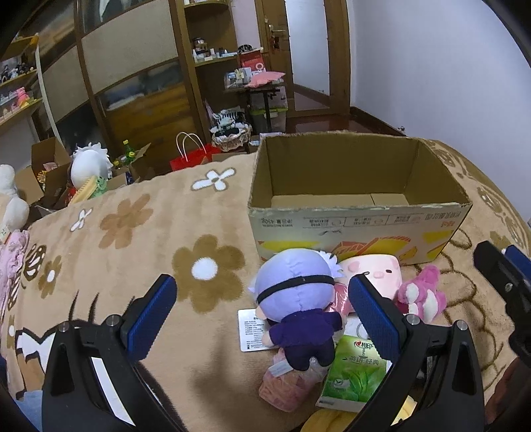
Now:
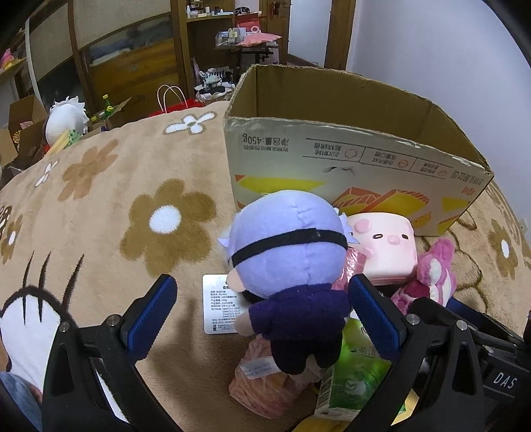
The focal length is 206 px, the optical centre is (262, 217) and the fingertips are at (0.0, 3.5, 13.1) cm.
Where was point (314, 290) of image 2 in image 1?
[306, 314]
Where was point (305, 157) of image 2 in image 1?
[304, 228]
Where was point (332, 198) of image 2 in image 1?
[330, 249]
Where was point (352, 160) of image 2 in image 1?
[338, 226]
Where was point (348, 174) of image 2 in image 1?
[337, 234]
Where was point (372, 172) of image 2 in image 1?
[355, 230]
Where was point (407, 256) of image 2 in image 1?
[390, 285]
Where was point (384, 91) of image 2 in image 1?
[374, 142]
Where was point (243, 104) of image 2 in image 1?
[260, 188]
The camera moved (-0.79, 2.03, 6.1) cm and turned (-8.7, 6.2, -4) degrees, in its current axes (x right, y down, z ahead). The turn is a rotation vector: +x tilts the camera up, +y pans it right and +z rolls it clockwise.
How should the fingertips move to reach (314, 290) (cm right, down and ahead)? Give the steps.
Same point in image 1: (306, 314)
Lens distortion: too large to triangulate
Depth by eye ≈ 9.1 cm
Right of the camera ≈ 2.4 cm
Down from the camera ≈ 3.5 cm
From the fingertips = (right, down, depth) - fingertips = (2.4, 3.5, 9.1) - (0.0, 3.5, 13.1) = (2.4, 0.0, -4.0) cm
Is that point where the fingertips would close? maybe
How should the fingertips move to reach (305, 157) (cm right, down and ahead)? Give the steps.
Same point in image 1: (304, 228)
Lens distortion: small
With the camera's turn undone = (304, 228) rotated by (8.7, -6.2, 4) degrees = (281, 199)
Disparity in y = 199 - 157 = 42 px
Pixels from centre = 199 - 217 = -18 px
Depth = (focal length × move down - pixels from centre × move ahead) / disparity = (206 × 2.03 - (-18) × 6.1) / 42 = (418.18 - (-109.8)) / 42 = 527.98 / 42 = 12.6 cm
Right of the camera = (x - centre x) × depth / focal length = (305 - 262) × 12.6 / 206 = 2.6 cm
Down from the camera = (y - centre y) × depth / focal length = (157 - 217) × 12.6 / 206 = -3.7 cm
From the fingertips = (right, down, depth) - fingertips = (2.6, -3.7, 12.6) - (0.0, 3.5, 13.1) = (2.6, -7.2, -0.5) cm
Is that point where the fingertips would close? no
